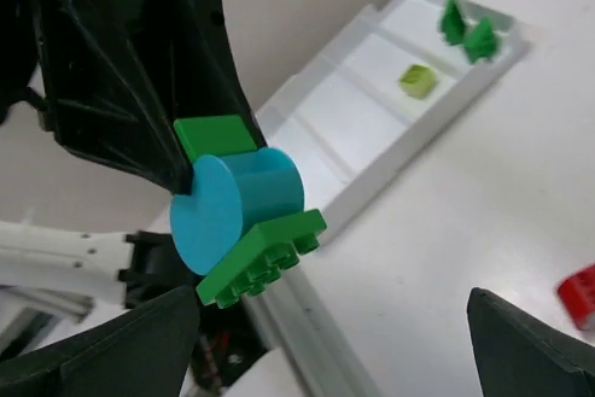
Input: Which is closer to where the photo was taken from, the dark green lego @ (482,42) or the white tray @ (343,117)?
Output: The dark green lego
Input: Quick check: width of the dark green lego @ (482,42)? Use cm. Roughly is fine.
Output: About 4 centimeters
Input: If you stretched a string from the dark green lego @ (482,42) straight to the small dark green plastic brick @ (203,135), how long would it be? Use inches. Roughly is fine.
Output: About 17 inches
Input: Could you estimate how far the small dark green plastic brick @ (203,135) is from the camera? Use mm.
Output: About 195 millimeters
